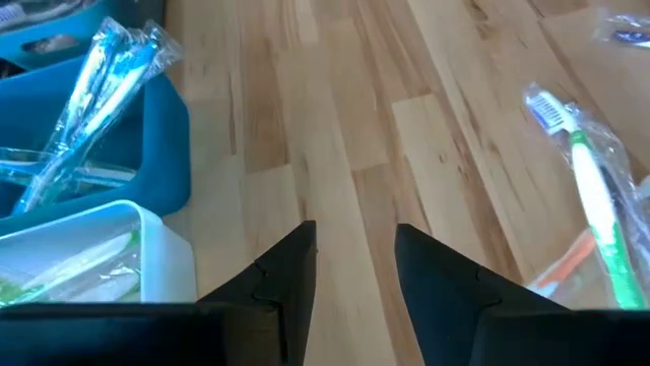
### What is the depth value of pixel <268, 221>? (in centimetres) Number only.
25.2

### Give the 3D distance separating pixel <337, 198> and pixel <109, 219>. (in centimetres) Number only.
15.3

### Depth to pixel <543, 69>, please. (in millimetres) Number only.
259

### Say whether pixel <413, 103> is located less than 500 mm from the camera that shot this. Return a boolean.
True

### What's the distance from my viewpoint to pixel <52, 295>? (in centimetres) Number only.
19.4

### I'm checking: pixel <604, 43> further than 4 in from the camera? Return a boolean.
True

